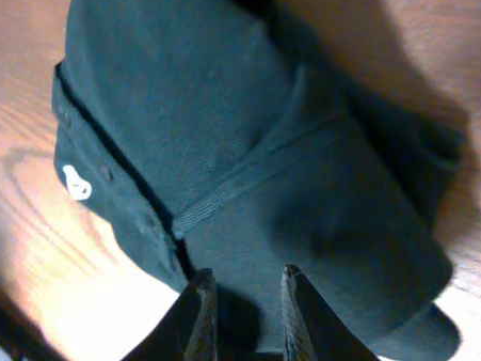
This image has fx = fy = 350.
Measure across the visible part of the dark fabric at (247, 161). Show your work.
Actual span ≈ 18.1 cm
Opposite edges: (68, 20), (430, 305)
Span in pixels = √((430 - 68)² + (305 - 20)²) = 461 px
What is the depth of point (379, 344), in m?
0.124
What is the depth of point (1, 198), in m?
0.339
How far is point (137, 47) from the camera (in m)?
0.136
